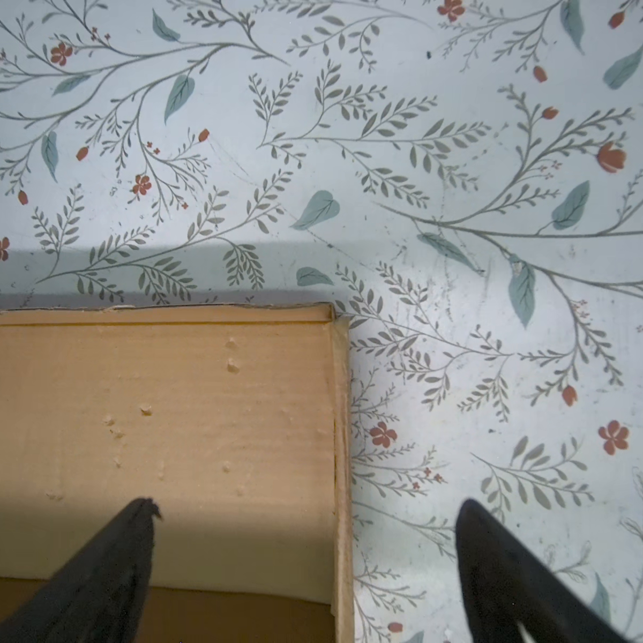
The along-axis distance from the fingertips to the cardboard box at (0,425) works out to 0.121 metres.
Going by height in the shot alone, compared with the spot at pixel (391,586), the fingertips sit higher.
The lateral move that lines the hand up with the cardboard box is 0.197 metres left.
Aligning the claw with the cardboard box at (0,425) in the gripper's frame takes 0.197 metres left and 0.081 metres down.
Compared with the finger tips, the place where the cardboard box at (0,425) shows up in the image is higher.
